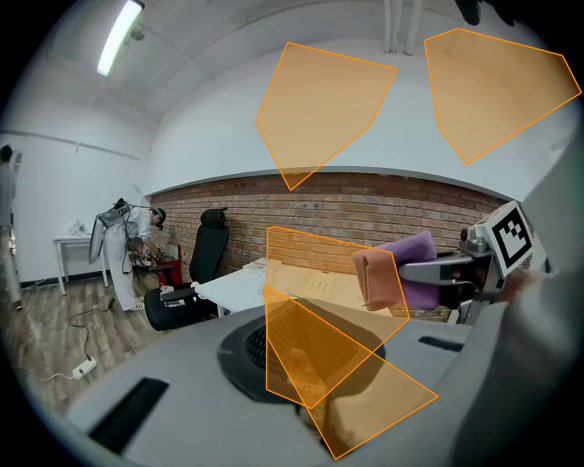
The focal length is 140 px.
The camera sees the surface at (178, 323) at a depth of 0.651 meters.
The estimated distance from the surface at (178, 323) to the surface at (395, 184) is 1.717 meters.
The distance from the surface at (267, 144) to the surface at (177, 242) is 1.664 meters.
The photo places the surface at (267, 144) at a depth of 0.901 meters.
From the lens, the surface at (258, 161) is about 0.927 meters away.
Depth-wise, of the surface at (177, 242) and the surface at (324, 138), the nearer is the surface at (324, 138).
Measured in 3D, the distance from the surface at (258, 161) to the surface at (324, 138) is 0.486 meters.
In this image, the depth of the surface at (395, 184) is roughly 0.774 meters.
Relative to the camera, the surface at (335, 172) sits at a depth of 0.900 meters.
